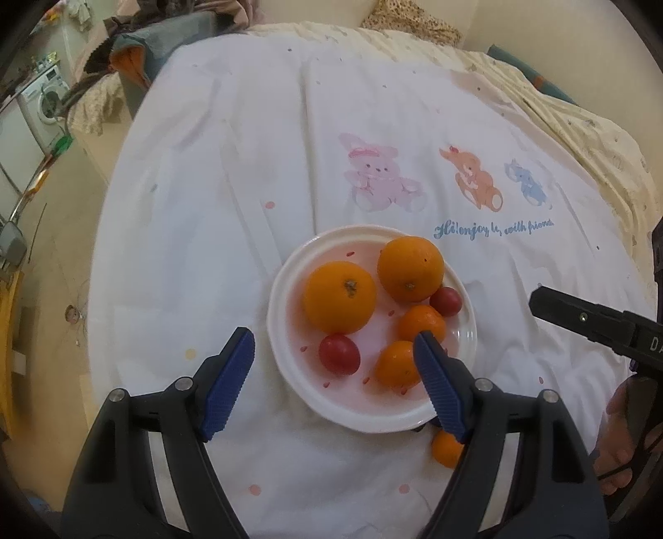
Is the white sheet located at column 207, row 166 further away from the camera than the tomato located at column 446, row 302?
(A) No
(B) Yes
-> B
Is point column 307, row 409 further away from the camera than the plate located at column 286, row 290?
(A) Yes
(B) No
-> B
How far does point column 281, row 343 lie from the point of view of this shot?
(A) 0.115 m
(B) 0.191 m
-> B
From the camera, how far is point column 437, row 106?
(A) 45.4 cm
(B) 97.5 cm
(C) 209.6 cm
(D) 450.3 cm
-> A
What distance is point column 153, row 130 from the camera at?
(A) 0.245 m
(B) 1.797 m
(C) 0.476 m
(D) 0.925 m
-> A
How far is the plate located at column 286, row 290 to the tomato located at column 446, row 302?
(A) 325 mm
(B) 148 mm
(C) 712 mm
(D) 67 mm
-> B
